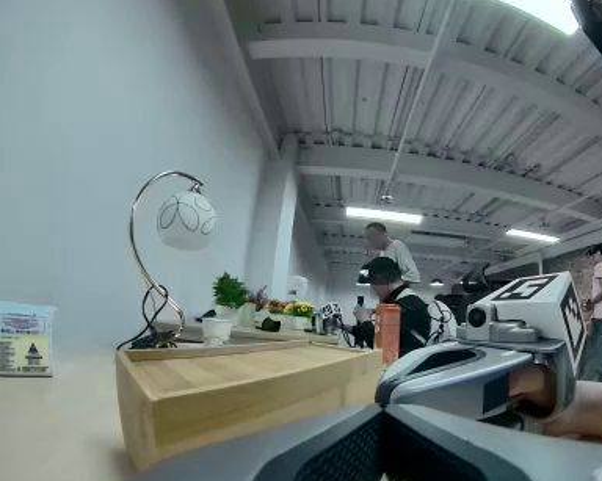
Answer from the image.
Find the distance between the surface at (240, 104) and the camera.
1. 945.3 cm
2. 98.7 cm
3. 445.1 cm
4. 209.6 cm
4.
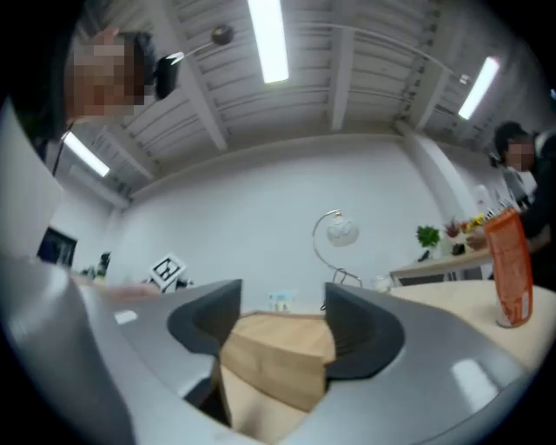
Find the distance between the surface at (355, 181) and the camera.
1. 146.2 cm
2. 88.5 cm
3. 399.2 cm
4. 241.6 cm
1.
